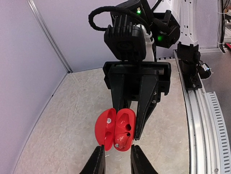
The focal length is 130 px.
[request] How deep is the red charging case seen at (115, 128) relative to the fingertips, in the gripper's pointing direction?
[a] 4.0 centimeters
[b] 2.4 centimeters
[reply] [a]
